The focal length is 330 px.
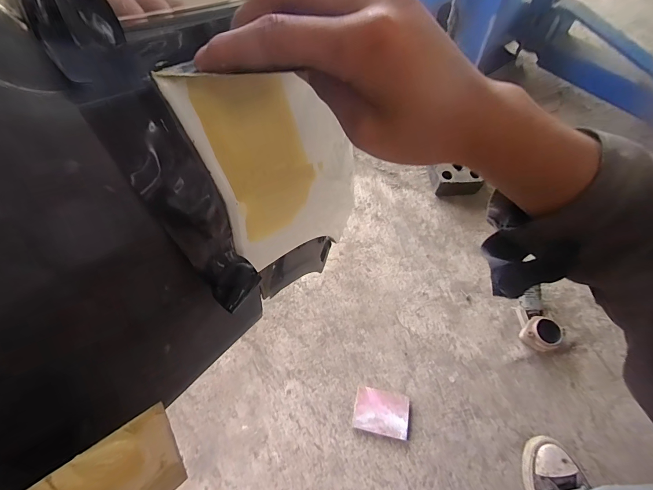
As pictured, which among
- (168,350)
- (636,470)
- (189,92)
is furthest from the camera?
(636,470)

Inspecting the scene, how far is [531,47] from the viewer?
4.605 ft

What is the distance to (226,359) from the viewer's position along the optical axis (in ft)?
2.323

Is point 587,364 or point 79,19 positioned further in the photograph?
point 587,364

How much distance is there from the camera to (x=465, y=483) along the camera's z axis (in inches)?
22.74

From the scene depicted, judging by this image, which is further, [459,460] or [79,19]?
[459,460]

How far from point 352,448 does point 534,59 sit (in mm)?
1677

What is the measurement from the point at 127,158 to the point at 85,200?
1.00 inches

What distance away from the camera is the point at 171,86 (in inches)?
6.49

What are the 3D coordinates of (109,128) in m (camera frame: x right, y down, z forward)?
(-0.095, -0.051, 0.144)

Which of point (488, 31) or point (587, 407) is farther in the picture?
point (488, 31)

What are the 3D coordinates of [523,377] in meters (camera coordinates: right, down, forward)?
(0.403, 0.273, 0.674)

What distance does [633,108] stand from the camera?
1388 mm

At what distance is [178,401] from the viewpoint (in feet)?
2.173

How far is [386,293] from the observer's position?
792 mm

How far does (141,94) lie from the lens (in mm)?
153

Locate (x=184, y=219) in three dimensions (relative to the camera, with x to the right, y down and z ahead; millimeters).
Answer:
(-76, -14, 177)

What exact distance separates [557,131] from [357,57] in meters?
0.124

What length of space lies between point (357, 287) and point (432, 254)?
0.741 ft

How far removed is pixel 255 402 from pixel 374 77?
26.47 inches

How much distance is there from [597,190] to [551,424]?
0.636m

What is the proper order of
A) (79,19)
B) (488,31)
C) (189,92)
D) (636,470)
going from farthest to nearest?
(488,31) > (636,470) > (189,92) > (79,19)

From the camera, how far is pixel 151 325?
188mm
